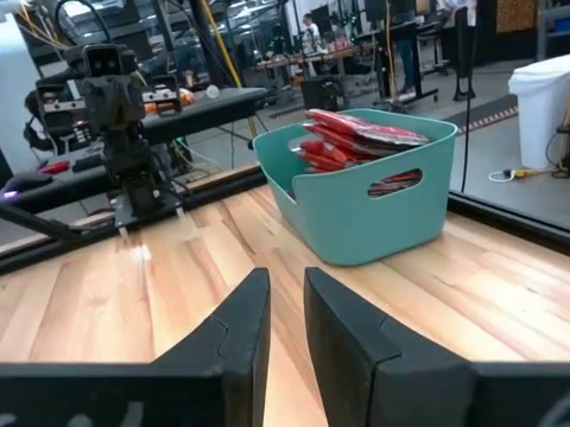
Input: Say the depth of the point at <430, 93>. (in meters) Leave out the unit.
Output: 3.878
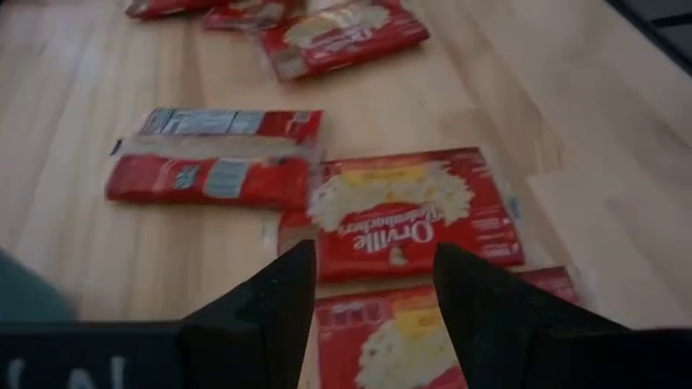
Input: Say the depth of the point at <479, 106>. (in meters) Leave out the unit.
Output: 0.317
